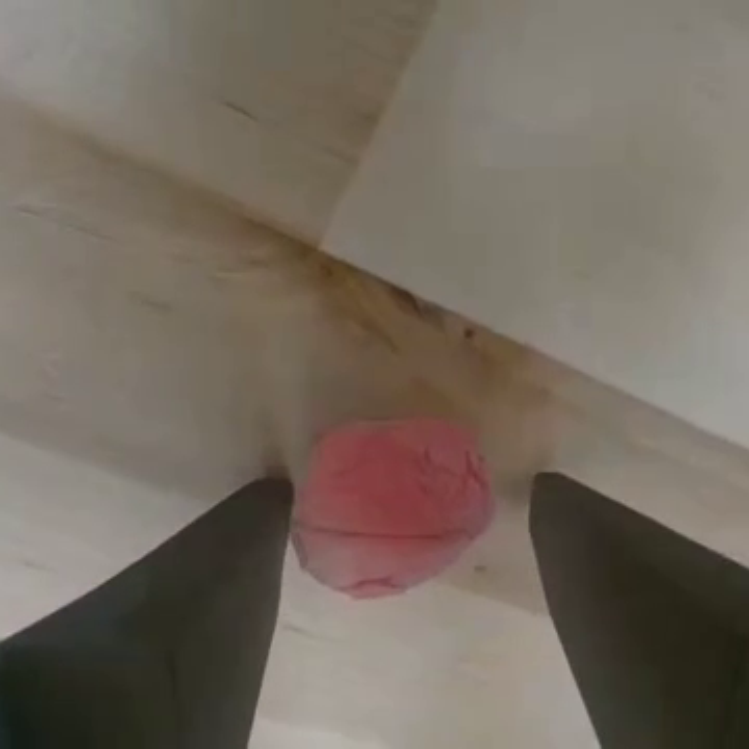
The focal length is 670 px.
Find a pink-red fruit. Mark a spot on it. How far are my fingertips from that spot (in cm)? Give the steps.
Where the fingertips would meet: at (417, 492), depth ≈ 10.9 cm
Pink-red fruit: at (396, 517), depth ≈ 9.1 cm
Ahead = object depth − fingertip depth = 9.1 − 10.9 = -1.8 cm
Right of the fingertips ≈ -0.5 cm
Down from the fingertips ≈ 0.0 cm
Straight-line distance = √(ahead² + right² + down²) = √((-1.8)² + (-0.5)² + 0.0²) = 1.9 cm
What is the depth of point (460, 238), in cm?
8.2
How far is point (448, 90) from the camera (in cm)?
7.5
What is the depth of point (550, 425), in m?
0.094
